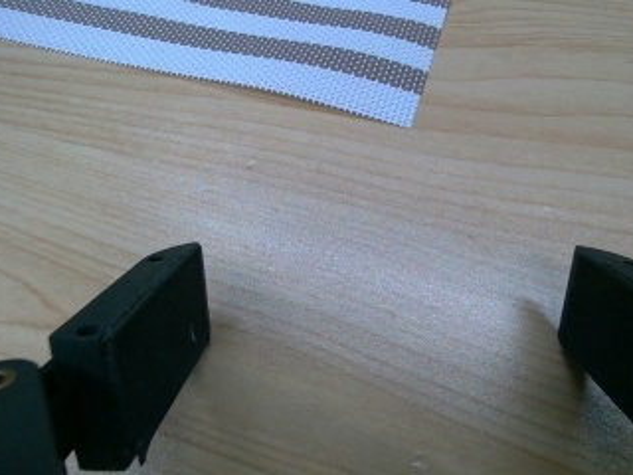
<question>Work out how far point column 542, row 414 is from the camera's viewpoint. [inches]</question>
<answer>Approx. 3.6 inches</answer>
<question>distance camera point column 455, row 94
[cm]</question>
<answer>Approx. 13.6 centimeters</answer>
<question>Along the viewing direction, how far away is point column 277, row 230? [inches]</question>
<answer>Approx. 4.6 inches</answer>
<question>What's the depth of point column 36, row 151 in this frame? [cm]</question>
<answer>Approx. 13.5 centimeters</answer>
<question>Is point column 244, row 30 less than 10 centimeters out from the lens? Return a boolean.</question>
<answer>False</answer>
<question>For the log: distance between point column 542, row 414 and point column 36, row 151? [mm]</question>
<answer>Approx. 155 millimeters</answer>
